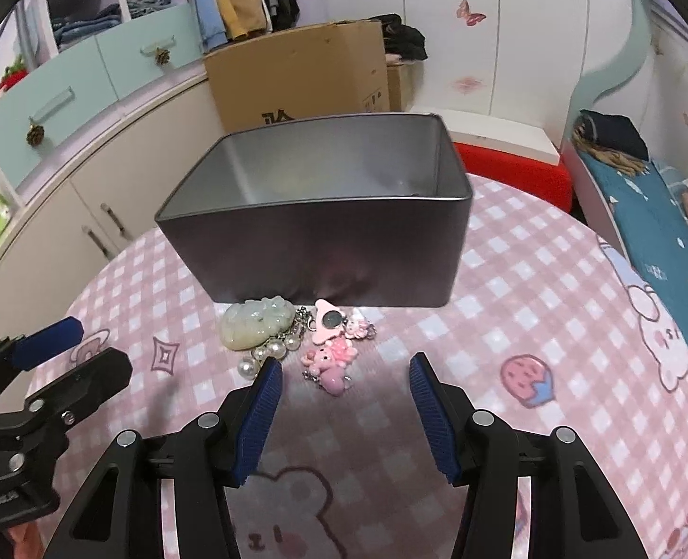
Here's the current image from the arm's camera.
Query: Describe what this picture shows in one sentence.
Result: Black gripper fingers with blue pads reach toward small charms and beads lying beside a grey metal tin on a pink checked tablecloth, with cabinets and a cardboard box behind.
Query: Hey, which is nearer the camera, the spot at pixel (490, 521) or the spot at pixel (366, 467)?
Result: The spot at pixel (490, 521), by the look of it.
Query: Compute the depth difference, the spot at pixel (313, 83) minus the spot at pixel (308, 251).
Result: Close to 48 cm.
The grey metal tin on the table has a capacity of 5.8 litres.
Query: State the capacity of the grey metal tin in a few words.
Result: 5.8 litres
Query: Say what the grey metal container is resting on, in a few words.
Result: A table with a checked tablecloth
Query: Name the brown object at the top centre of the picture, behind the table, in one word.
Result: Box
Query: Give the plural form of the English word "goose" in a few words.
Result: Geese
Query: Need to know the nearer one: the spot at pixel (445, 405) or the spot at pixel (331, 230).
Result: The spot at pixel (445, 405) is the nearer one.
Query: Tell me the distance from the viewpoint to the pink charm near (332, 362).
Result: Roughly 13 cm from the viewpoint.
